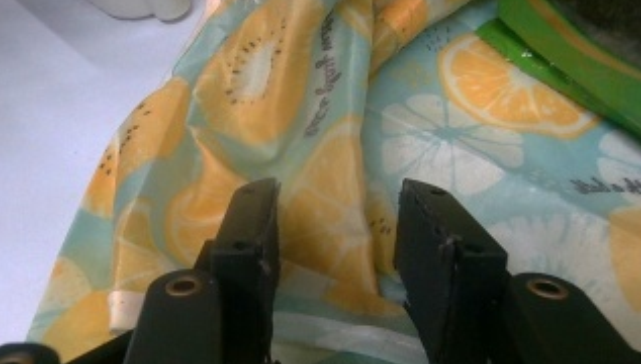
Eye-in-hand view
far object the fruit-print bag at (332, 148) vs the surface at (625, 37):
the surface at (625, 37)
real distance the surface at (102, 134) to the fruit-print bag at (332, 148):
10.2 cm
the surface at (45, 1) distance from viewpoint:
20.5 cm
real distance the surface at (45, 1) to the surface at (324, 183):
19.3 cm
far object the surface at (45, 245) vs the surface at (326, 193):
the surface at (45, 245)
